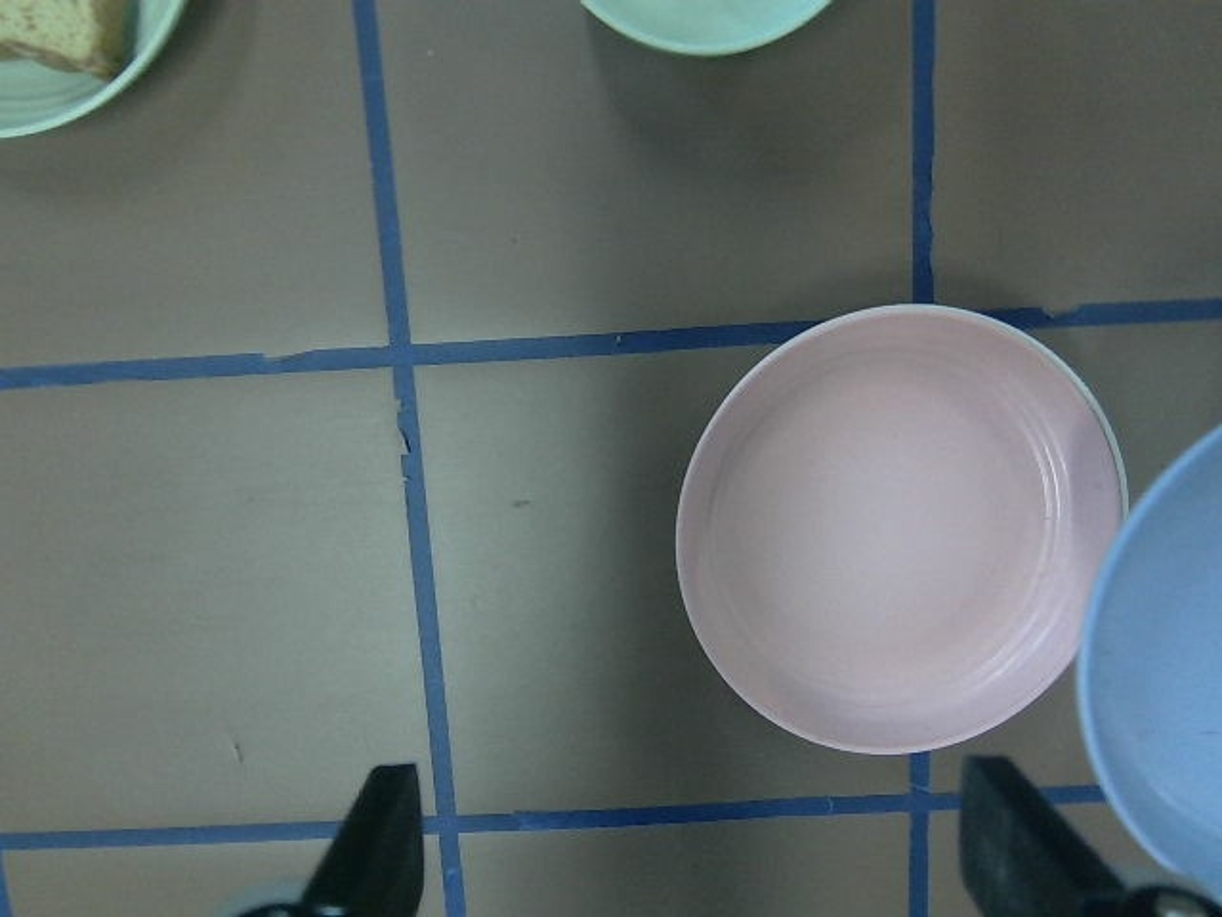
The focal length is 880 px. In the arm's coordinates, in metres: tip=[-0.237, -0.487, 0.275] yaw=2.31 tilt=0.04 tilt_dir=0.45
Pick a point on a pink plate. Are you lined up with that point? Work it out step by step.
Pink plate: pixel (902, 505)
Spot straight below the gripper: (648, 497)
Error right in the picture ~ 0.121 m
Error up in the picture ~ -0.004 m
Picture right, in the arm's axes = (cos(yaw), sin(yaw)) = (cos(2.31), sin(2.31)) = (-0.674, 0.739)
Picture up, in the arm's axes = (-sin(yaw), cos(yaw)) = (-0.739, -0.674)
Move = error right * picture right + error up * picture up = 0.121 * (-0.674, 0.739) + (-0.004) * (-0.739, -0.674) = (-0.079, 0.092) m
Goal = tip + move = (-0.237, -0.487) + (-0.079, 0.092) = (-0.316, -0.395) m
Length of the move = sqrt((-0.079)**2 + 0.092**2) = 0.121 m
Lined up (within 0.02 m)? 0.121 >= 0.02, so no
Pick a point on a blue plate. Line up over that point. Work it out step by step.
Blue plate: pixel (1152, 640)
Spot straight below the gripper: (648, 497)
Error right in the picture ~ 0.213 m
Error up in the picture ~ -0.052 m
Picture right, in the arm's axes = (cos(yaw), sin(yaw)) = (cos(2.31), sin(2.31)) = (-0.674, 0.739)
Picture up, in the arm's axes = (-sin(yaw), cos(yaw)) = (-0.739, -0.674)
Move = error right * picture right + error up * picture up = 0.213 * (-0.674, 0.739) + (-0.052) * (-0.739, -0.674) = (-0.105, 0.192) m
Goal = tip + move = (-0.237, -0.487) + (-0.105, 0.192) = (-0.342, -0.295) m
Length of the move = sqrt((-0.105)**2 + 0.192**2) = 0.219 m
Lined up to begin with (within 0.02 m)? 0.219 >= 0.02, so no
